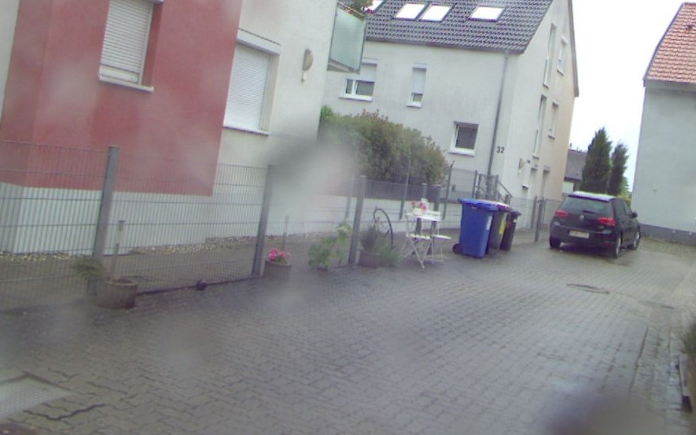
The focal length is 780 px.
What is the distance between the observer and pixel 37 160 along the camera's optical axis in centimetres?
887

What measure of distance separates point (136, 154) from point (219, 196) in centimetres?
262

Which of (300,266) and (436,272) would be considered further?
(436,272)

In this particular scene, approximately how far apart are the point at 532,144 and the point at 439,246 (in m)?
15.8

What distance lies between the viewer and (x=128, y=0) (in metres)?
9.79

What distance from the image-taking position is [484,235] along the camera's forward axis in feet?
48.7

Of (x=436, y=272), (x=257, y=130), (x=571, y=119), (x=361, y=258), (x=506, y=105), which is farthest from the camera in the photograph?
(x=571, y=119)

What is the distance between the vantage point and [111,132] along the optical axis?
383 inches

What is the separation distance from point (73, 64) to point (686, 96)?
81.1 ft

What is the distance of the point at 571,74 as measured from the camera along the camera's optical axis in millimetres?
33430

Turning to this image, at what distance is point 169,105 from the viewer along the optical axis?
34.6 ft

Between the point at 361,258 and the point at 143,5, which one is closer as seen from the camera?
the point at 143,5

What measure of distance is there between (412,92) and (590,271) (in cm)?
1343

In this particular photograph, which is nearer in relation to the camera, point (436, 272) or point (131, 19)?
point (131, 19)

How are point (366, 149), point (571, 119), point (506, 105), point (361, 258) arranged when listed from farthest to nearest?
point (571, 119)
point (506, 105)
point (366, 149)
point (361, 258)

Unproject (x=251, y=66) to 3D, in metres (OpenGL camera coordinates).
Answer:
(-1.61, 2.45, -13.11)

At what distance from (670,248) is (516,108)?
687 cm

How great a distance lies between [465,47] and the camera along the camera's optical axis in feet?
87.7

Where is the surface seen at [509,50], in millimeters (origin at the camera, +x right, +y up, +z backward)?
(5561, 5520, -26002)

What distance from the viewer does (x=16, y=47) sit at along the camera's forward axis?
891 cm

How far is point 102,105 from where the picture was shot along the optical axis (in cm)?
954

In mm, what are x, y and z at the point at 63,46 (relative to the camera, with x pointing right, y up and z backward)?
(-3164, 1854, -8904)

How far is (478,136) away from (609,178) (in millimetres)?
12547
